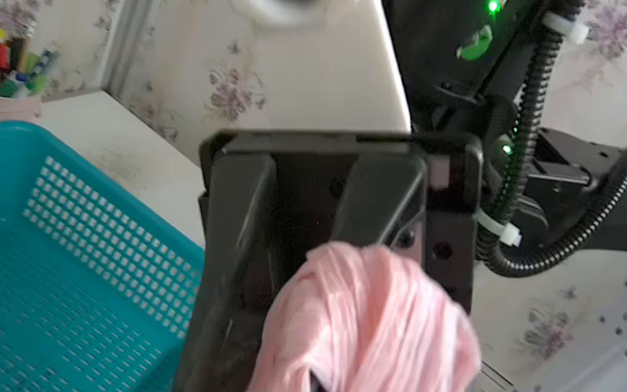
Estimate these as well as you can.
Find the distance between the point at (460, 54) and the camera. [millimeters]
about 204 mm
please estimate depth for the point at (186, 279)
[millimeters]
about 535 mm
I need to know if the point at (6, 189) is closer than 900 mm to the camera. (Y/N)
Y
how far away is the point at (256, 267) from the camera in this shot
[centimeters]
about 14.6 cm
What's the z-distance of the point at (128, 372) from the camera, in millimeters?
about 495 mm
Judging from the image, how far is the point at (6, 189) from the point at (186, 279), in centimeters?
about 22.2 cm
